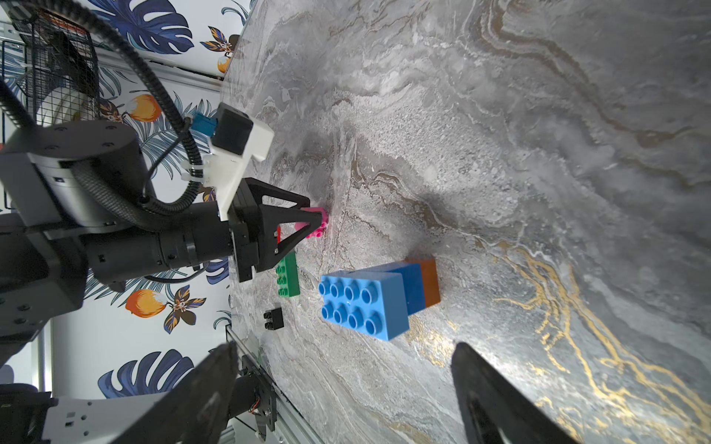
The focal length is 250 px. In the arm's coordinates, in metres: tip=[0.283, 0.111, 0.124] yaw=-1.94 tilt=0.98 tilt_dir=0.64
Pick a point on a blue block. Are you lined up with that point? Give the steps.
Blue block: at (364, 296)
Going straight down, the gripper lands at: (484, 297)
Offset right in the picture ≈ -0.033 m
Offset up in the picture ≈ 0.007 m
Picture right, in the arm's axes = (cos(yaw), sin(yaw)) = (cos(-1.94), sin(-1.94)) = (-0.361, -0.933)
Picture up, in the arm's axes = (-sin(yaw), cos(yaw)) = (0.933, -0.361)
Move = offset right * picture right + offset up * picture up = -0.033 * (-0.361, -0.933) + 0.007 * (0.933, -0.361) = (0.018, 0.028) m
Target = tip + move = (0.283, 0.111) + (0.018, 0.028) = (0.301, 0.139) m
Length of the move = sqrt(0.018^2 + 0.028^2) = 0.033 m
Lined up (within 0.02 m)? 0.033 >= 0.02, so no
